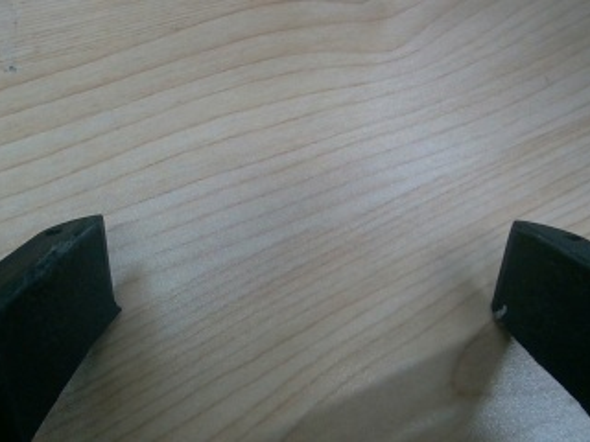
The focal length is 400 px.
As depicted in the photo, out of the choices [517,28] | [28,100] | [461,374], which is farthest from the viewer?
[517,28]

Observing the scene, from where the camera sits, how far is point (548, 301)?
0.077m

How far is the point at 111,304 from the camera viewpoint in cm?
8.9

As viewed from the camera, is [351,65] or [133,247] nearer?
[133,247]

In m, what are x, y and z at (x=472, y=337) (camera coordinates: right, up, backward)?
(0.042, -0.028, -0.099)

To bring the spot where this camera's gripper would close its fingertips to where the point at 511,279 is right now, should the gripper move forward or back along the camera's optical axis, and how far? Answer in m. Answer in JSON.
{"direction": "back", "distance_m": 0.028}

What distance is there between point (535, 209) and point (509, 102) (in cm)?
3.8

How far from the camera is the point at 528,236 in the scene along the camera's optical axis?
80mm

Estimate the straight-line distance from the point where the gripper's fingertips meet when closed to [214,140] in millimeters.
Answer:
40

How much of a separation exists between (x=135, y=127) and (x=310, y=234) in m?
0.062

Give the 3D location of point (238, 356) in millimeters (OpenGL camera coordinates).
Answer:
(-13, -32, -93)

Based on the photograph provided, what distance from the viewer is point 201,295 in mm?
98

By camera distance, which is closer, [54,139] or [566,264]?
[566,264]

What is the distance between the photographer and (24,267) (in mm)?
60

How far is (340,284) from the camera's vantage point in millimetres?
102

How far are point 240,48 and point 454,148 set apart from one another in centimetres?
7.5

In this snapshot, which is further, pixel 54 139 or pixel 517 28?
pixel 517 28

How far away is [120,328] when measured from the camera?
9.3 centimetres

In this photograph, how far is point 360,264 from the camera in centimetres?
10.4

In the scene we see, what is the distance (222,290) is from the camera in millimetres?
99

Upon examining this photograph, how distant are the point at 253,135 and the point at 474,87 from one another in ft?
0.241

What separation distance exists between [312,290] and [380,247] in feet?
0.071

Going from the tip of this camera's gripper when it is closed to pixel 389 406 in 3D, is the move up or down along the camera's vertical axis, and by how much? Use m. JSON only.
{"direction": "down", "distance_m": 0.034}

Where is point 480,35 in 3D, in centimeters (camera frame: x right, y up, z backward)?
(6.4, 6.4, -14.2)

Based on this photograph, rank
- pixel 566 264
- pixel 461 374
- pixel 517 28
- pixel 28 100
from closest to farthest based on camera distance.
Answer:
pixel 566 264, pixel 461 374, pixel 28 100, pixel 517 28

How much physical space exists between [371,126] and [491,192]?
0.039m

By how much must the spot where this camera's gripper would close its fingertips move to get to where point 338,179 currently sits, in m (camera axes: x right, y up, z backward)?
(0.011, 0.019, -0.001)
